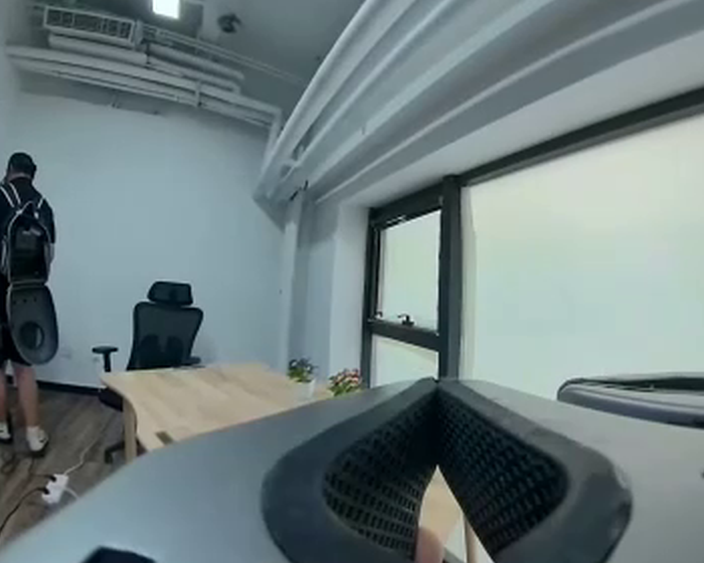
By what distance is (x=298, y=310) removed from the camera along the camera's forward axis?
2.836 meters

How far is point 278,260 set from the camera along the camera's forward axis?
10.349 ft

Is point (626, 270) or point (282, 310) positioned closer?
point (626, 270)

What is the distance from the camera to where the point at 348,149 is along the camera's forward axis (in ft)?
5.973

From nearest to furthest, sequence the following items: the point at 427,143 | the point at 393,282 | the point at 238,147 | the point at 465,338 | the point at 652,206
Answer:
the point at 652,206 → the point at 427,143 → the point at 465,338 → the point at 393,282 → the point at 238,147

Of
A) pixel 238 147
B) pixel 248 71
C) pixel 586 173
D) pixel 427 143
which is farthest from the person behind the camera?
pixel 238 147

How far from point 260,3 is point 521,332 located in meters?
2.940

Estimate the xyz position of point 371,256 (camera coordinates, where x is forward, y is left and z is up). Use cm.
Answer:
(228.7, -13.9, 18.7)

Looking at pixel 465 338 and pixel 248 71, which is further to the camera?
pixel 248 71

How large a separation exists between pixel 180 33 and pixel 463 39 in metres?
2.825

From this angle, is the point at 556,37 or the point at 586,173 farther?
the point at 586,173

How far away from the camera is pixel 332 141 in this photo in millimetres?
1622

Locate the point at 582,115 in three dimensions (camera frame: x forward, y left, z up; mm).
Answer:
(762, -792, 579)

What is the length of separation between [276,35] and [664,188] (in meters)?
2.999

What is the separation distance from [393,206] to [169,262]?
209.4 centimetres

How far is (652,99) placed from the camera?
1.858ft

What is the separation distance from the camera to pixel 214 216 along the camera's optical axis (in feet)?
9.418

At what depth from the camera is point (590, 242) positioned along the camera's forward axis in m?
0.911

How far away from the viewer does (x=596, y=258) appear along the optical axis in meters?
0.893

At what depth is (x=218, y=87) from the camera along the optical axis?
2.363 metres

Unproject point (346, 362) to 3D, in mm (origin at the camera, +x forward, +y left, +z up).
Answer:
(2250, 47, -596)

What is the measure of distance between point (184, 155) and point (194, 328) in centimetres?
164.3

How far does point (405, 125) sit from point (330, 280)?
1.232 meters
